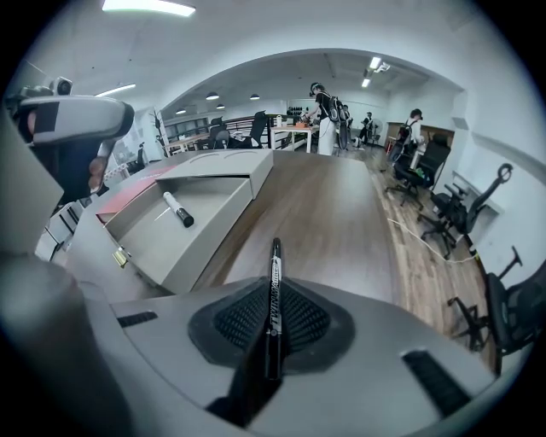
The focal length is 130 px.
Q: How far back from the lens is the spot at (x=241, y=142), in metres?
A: 2.098m from the camera.
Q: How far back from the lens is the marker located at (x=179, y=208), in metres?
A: 0.174m from the camera.
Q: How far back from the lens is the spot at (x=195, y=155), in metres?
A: 0.608m from the camera.
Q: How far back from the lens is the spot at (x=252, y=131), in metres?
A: 2.169m from the camera.
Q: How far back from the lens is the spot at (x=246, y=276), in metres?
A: 0.116m from the camera.
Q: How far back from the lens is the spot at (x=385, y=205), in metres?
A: 1.377m from the camera.
